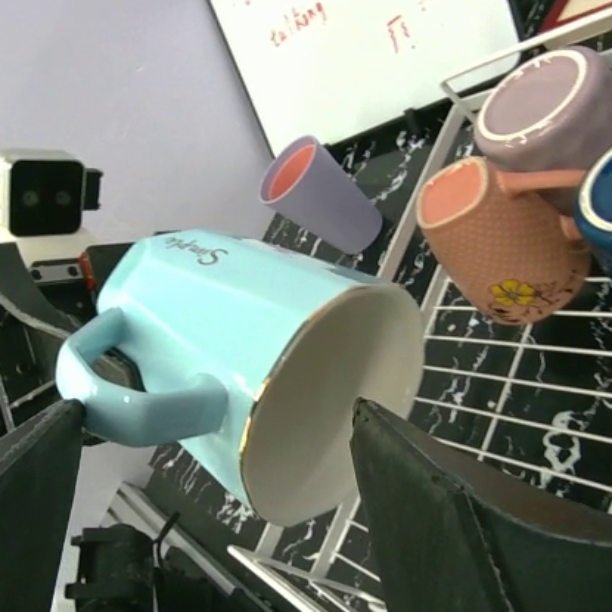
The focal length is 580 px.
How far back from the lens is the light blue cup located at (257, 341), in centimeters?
16
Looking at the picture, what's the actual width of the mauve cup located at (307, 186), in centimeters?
7
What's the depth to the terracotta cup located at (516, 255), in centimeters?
35
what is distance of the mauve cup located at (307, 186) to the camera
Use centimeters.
59
